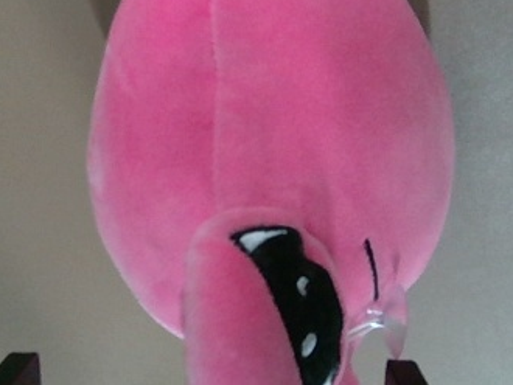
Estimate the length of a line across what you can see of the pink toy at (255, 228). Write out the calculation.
Physical size: about 12.6 cm
Endpoints: (132, 289), (452, 132)
Size in pixels = sqrt((452 - 132)^2 + (289 - 132)^2) = 356 px
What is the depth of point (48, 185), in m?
0.377
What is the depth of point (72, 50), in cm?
30.9
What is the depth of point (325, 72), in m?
0.176
